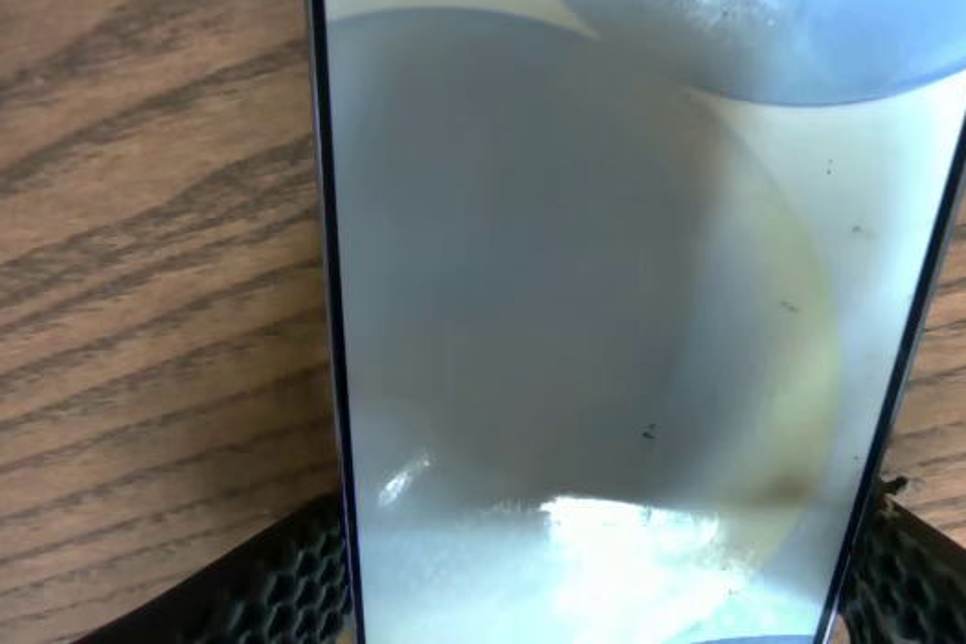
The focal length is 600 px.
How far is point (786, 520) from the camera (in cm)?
8.6
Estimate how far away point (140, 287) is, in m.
0.08
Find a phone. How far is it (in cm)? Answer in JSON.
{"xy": [643, 167], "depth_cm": 7.0}
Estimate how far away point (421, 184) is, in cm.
7.1
